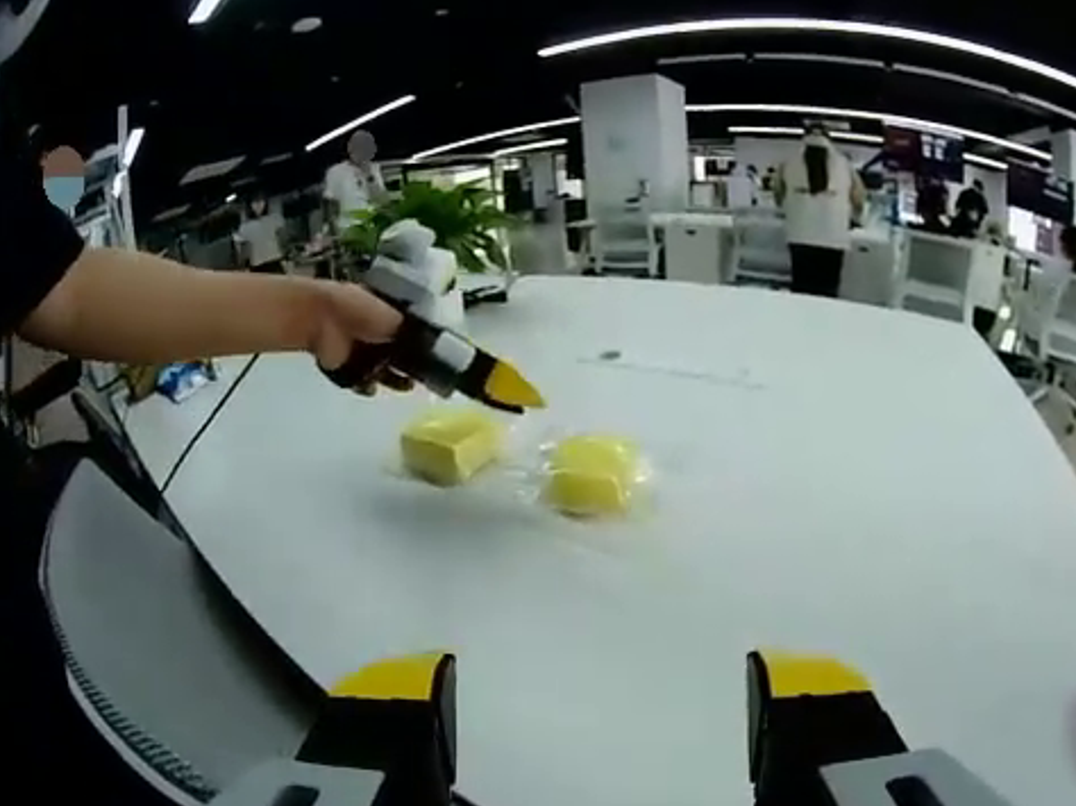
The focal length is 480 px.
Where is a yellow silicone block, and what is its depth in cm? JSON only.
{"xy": [450, 443], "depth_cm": 44.9}
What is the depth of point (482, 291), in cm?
112.7
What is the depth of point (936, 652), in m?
0.24
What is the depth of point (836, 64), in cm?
369.0
